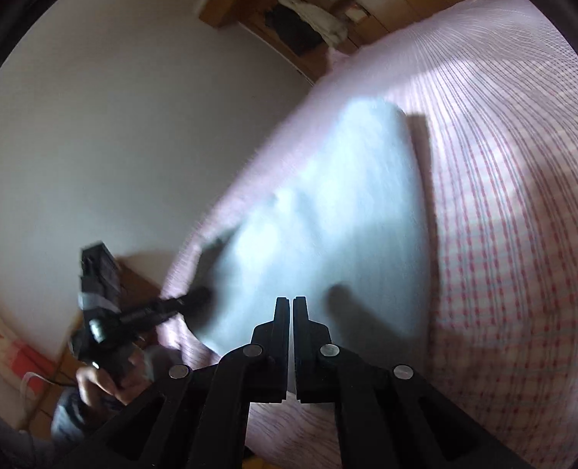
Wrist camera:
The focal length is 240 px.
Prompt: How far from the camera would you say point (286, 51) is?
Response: roughly 2823 millimetres

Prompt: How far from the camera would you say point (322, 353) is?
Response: roughly 75 millimetres

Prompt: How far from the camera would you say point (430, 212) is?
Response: roughly 125 millimetres

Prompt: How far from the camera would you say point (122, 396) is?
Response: roughly 191 millimetres

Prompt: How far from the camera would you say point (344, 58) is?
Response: roughly 1237 millimetres

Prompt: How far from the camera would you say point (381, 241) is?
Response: roughly 136 millimetres

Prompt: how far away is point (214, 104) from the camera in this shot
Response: roughly 2058 millimetres

